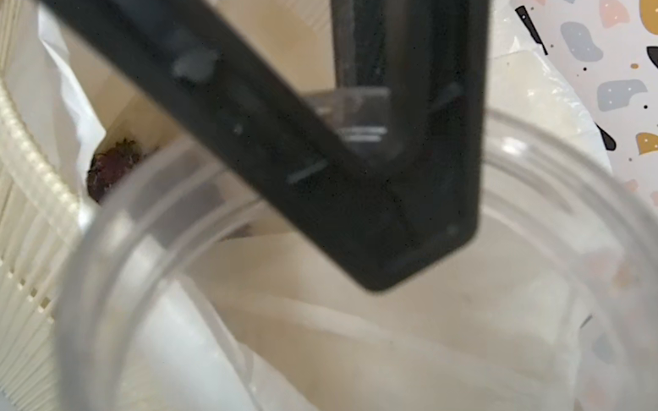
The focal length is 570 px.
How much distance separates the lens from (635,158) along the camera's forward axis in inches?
20.07

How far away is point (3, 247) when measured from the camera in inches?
8.35

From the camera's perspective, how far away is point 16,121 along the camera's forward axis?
0.139 m

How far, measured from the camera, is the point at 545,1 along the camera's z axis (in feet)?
1.697

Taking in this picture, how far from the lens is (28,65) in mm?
163

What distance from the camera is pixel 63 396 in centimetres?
12.1
